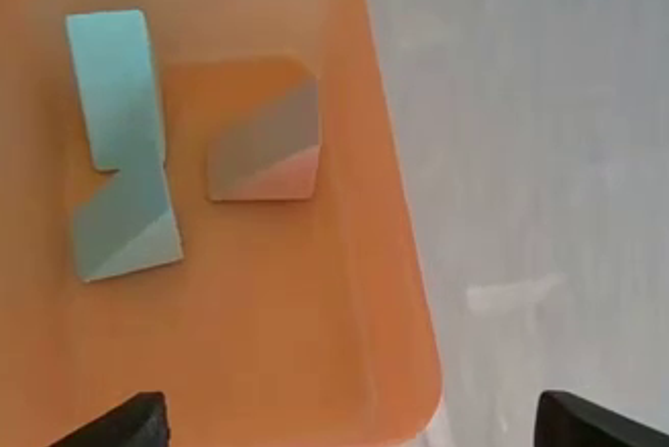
Which half of the picture (right or left) would you mask so that the light-blue block at [119, 94] stays visible?
Right.

If the tan-and-orange block at [266, 154] were shoved straight toward the light-blue block at [119, 94], which way would it slide in the camera's view, left or right?
Left.

